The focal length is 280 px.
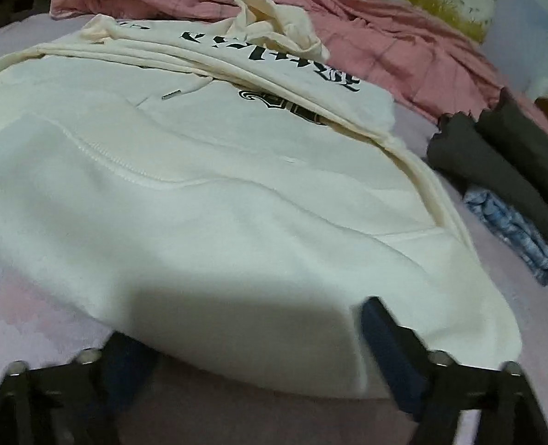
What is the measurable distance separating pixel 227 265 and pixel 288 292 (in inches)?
1.13

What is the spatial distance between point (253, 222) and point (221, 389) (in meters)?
0.08

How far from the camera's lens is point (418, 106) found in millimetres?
522

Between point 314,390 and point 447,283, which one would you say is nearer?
point 314,390

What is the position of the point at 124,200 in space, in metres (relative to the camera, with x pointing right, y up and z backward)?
(-0.073, 0.011, -0.126)

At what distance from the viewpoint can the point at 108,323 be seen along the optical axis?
0.09 meters

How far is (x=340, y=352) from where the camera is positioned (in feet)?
0.36

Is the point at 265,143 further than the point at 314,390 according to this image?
Yes

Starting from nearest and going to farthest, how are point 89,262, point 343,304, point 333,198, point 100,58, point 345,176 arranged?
point 89,262 < point 343,304 < point 333,198 < point 345,176 < point 100,58

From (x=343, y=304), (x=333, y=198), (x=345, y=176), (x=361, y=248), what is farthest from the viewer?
(x=345, y=176)

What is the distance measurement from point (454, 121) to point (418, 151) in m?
0.07

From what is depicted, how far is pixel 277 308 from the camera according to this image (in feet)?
0.38

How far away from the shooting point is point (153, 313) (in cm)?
9.5

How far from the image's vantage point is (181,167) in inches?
6.11

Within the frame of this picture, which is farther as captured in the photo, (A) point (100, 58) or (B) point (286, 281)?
(A) point (100, 58)

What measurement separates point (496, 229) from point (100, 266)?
15.96 inches

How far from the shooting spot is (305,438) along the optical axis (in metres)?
0.09

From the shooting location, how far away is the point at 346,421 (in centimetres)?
10.3

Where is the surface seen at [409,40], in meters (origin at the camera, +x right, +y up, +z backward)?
(0.324, 0.428, -0.514)

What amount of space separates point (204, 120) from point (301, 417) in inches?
8.74

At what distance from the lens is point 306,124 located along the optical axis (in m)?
0.30

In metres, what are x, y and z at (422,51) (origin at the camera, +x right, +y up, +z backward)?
(0.341, 0.386, -0.494)
